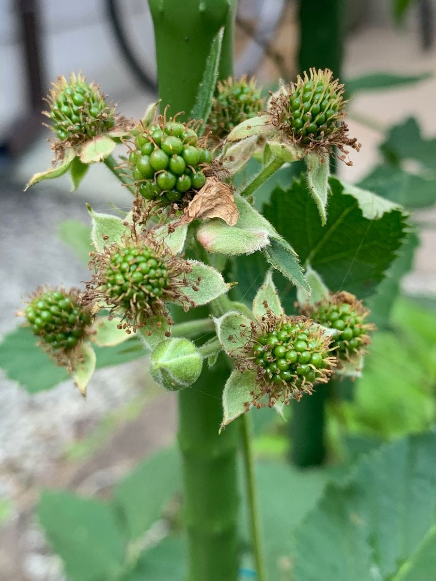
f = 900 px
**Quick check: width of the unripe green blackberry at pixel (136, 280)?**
Looks like 1.7 centimetres.

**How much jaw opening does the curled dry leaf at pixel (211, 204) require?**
Looks like 0.9 centimetres.

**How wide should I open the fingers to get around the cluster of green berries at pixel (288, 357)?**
That'd be about 1.5 centimetres.

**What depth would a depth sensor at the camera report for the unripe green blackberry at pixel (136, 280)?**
16.5 centimetres.

